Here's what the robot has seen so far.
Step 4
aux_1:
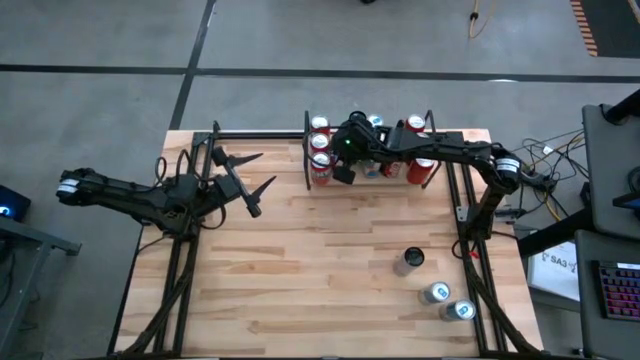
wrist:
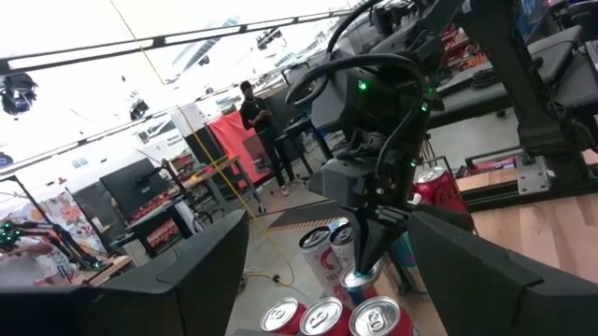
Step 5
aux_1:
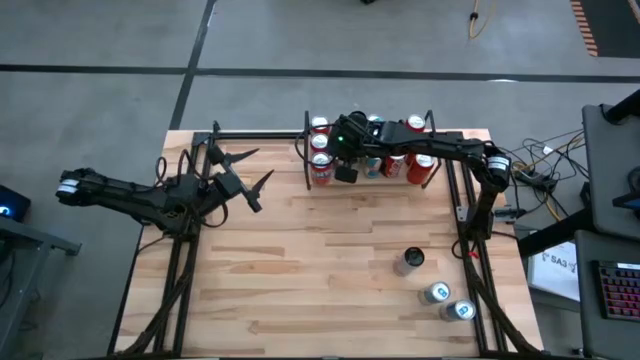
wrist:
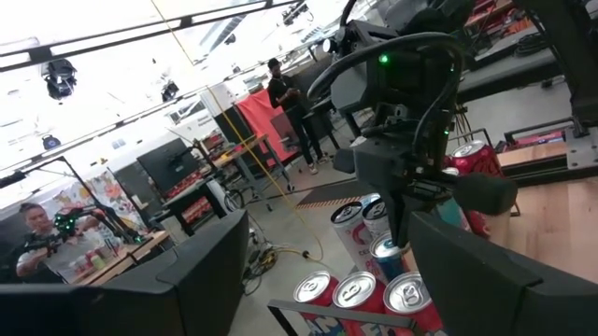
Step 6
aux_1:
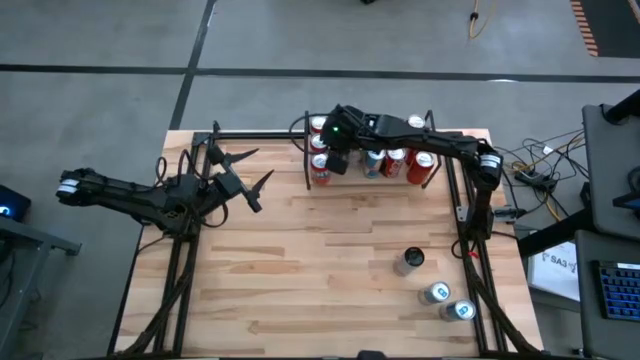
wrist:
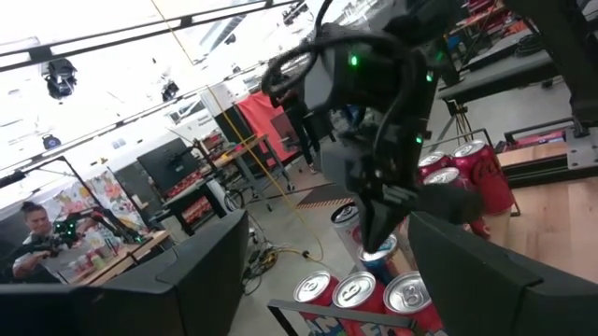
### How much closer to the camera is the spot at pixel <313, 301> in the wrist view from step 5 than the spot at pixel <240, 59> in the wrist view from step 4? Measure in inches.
190.8 inches

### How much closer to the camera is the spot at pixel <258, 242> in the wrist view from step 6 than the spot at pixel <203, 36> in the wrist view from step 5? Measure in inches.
41.4 inches

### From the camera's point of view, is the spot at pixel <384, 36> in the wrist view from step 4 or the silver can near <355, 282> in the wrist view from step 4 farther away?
the spot at pixel <384, 36> in the wrist view from step 4

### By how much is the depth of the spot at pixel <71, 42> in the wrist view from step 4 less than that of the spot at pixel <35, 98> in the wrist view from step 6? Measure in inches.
31.1 inches

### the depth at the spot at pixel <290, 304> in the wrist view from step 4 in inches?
15.5 inches

